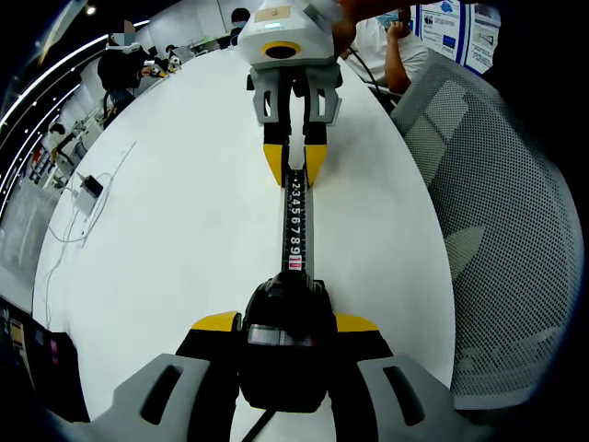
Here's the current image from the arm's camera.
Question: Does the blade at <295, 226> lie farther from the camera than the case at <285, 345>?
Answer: Yes

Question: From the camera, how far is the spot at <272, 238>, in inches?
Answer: 7.5 in

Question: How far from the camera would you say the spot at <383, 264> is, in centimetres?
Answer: 16.6 cm

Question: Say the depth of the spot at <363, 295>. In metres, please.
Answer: 0.156 m

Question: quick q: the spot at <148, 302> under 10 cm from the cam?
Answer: No

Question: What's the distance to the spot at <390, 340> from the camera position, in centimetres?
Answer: 13.3 cm

